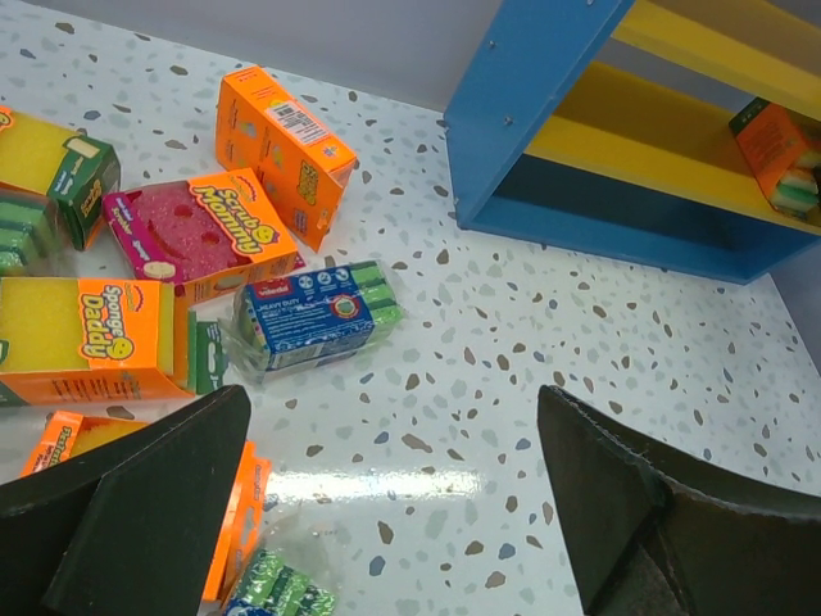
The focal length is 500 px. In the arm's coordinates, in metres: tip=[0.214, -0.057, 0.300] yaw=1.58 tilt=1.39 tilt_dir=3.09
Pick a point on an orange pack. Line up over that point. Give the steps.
Orange pack: at (270, 134)
Where the gripper would land: (272, 523)
Offset right in the picture ≈ -0.058 m
Offset up in the picture ≈ 0.309 m
Picture right, in the arm's axes = (cos(yaw), sin(yaw)) = (cos(1.58), sin(1.58)) = (-0.009, 1.000)
Picture up, in the arm's axes = (-sin(yaw), cos(yaw)) = (-1.000, -0.009)
Move = offset right × picture right + offset up × picture up = -0.058 × (-0.009, 1.000) + 0.309 × (-1.000, -0.009) = (-0.308, -0.061) m
Goal = tip + move = (0.214, -0.057) + (-0.308, -0.061) = (-0.094, -0.118) m
Distance to move = √((-0.308)² + (-0.061)²) = 0.314 m
Lined up before moving (within 0.02 m)? 0.314 ≥ 0.02, so no
